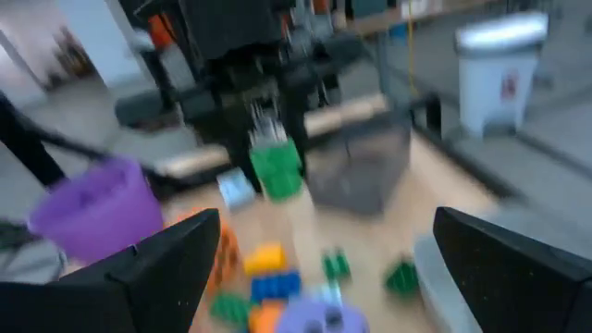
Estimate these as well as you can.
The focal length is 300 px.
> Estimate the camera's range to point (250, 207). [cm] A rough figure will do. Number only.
56
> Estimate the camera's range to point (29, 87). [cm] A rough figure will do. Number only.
431
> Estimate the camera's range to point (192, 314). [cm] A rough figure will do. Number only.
9
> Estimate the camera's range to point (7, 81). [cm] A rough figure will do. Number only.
414
